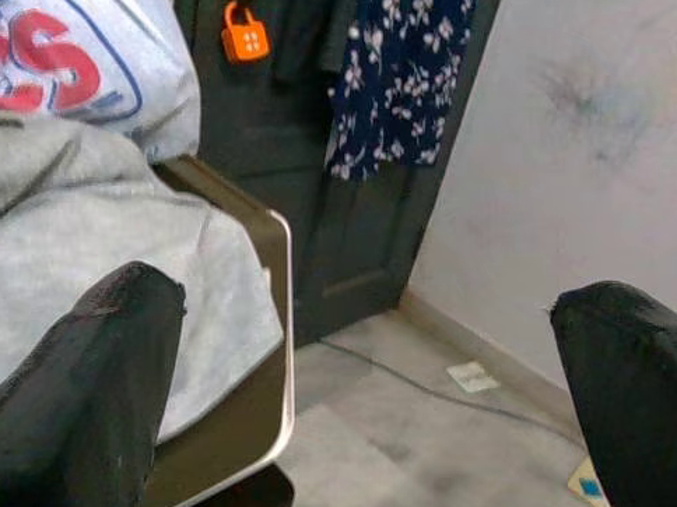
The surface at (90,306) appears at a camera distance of 7.8 cm.
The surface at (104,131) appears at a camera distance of 38.7 cm.
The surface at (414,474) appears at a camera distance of 116.4 cm.
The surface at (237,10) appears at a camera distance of 85.9 cm.
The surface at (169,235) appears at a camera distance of 34.3 cm.
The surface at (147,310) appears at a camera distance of 8.3 cm.
